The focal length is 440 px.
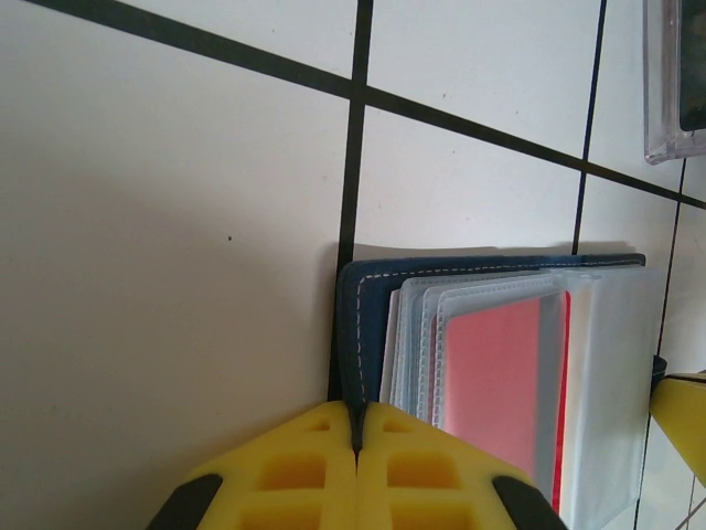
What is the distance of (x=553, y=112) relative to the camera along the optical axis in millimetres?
135

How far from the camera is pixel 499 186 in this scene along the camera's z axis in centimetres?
12.3

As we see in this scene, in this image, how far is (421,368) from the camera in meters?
0.100

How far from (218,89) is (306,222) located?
0.028m

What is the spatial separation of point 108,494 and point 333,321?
0.162 ft

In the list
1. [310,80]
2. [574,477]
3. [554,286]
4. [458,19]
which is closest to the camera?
[310,80]

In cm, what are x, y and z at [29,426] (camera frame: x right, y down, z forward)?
(-4.6, 2.3, 6.2)

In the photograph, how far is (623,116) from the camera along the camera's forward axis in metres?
0.164

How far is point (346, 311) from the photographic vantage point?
0.296ft

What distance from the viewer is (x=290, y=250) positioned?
85 millimetres

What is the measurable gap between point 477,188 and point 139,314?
0.087m

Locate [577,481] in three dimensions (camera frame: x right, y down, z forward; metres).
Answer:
(0.081, 0.077, 0.155)

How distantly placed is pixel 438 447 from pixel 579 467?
114 mm

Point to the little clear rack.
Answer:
(673,89)

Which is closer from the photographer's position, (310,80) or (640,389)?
(310,80)

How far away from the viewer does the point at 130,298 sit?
69mm

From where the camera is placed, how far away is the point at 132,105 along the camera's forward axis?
0.215ft

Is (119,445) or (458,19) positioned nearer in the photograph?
(119,445)
